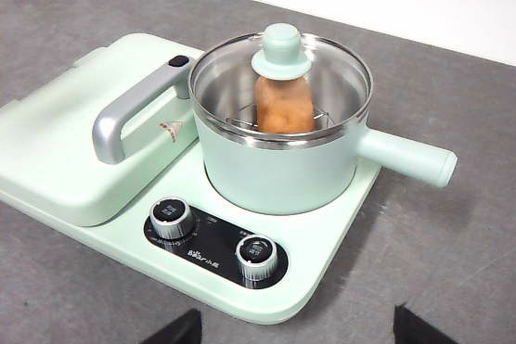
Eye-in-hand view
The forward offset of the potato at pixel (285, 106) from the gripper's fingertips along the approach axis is 261 mm.
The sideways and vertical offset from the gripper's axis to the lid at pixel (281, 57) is 13 mm left and 73 mm up.
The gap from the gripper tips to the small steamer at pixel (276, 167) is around 229 mm.
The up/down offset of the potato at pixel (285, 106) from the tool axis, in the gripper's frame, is 35 mm up.
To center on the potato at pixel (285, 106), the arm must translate left.
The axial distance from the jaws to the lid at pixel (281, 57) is 251 mm.
